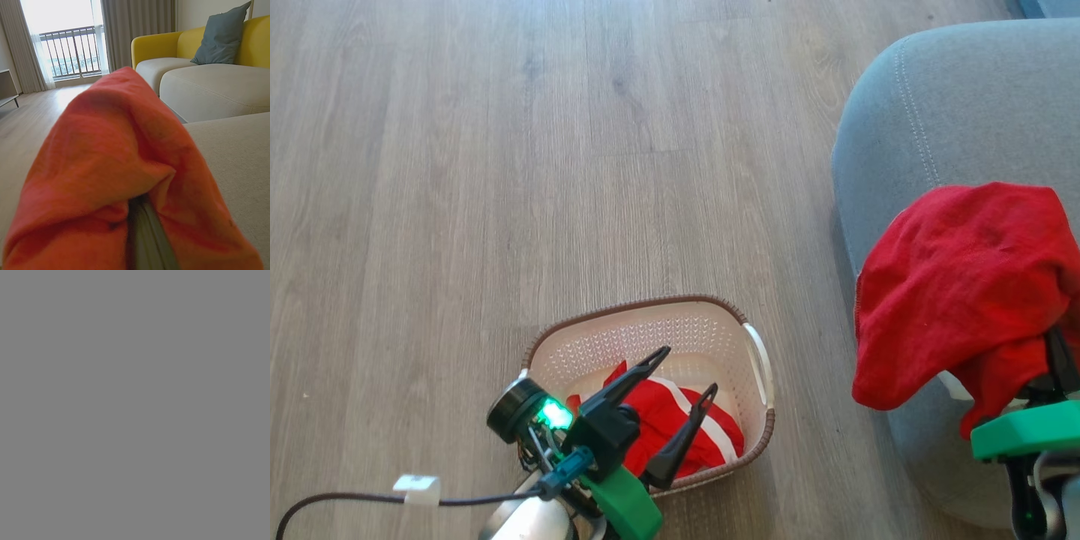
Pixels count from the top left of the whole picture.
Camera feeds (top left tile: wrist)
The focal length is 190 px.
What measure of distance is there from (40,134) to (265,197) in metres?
1.535

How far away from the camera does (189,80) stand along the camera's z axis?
1147 mm

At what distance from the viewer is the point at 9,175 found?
98.8 cm

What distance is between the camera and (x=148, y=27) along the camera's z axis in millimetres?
3189

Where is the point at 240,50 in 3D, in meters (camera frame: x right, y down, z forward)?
(0.775, -0.623, 1.439)

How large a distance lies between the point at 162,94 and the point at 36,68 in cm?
253.4

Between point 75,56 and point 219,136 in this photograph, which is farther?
point 75,56

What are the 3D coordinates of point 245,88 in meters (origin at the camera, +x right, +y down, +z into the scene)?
(0.459, -0.194, 0.821)

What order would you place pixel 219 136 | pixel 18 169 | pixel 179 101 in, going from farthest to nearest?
1. pixel 179 101
2. pixel 18 169
3. pixel 219 136

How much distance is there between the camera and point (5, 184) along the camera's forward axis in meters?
0.922

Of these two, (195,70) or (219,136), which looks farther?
(195,70)

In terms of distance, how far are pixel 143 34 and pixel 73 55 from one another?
1.300 m

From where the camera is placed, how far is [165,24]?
10.534 feet

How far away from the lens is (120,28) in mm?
3125

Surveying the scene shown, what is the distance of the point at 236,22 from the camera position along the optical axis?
1.398 metres

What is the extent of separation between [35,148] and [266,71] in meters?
1.449

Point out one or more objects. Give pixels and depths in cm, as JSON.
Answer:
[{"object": "blue cushion", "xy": [221, 35], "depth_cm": 146.9}]

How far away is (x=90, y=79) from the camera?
3.393 metres
